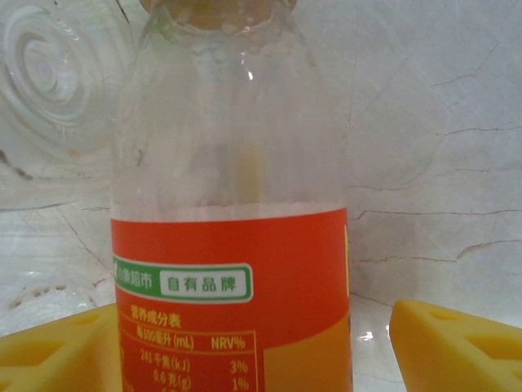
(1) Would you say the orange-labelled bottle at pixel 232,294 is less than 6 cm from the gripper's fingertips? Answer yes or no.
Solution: Yes
